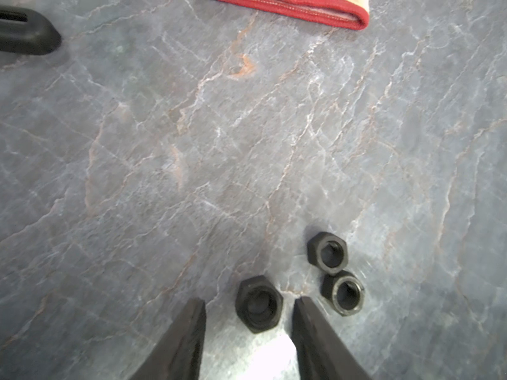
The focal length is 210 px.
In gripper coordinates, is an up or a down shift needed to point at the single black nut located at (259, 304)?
down
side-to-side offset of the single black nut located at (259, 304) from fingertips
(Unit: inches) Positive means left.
-0.3
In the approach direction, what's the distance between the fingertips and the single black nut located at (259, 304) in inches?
0.7
